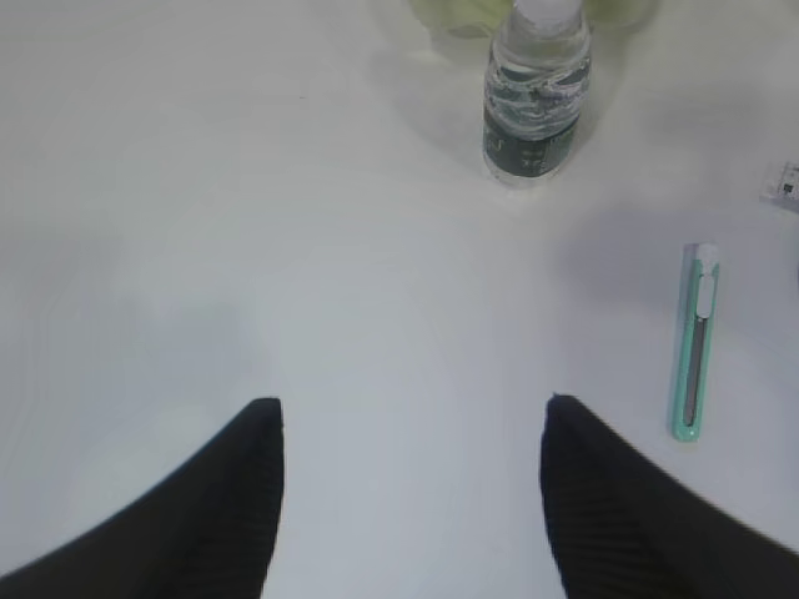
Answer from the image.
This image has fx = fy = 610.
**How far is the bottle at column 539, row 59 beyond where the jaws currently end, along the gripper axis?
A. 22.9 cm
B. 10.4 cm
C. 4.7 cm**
A. 22.9 cm

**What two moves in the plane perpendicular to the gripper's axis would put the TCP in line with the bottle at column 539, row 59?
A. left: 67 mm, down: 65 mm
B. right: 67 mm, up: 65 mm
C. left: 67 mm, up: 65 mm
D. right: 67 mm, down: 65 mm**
B. right: 67 mm, up: 65 mm

